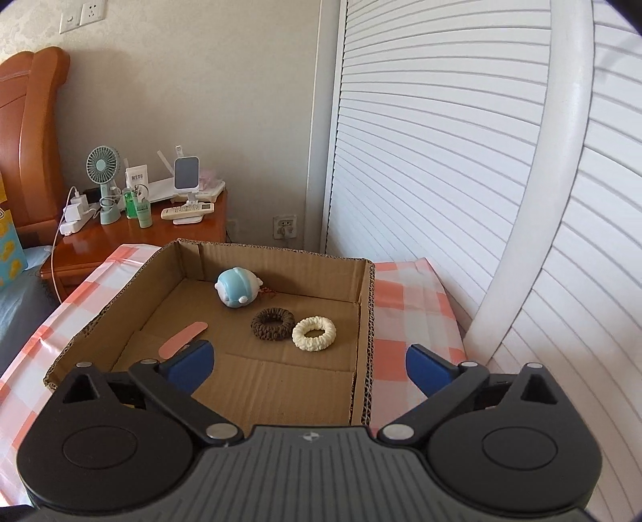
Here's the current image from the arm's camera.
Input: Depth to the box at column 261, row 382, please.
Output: Approx. 10.4 inches.
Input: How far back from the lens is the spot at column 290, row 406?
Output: Approx. 9.6 inches.
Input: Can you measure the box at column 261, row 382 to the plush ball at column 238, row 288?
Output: Approx. 4.3 inches.
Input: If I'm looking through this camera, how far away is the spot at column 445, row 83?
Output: Approx. 13.8 inches.
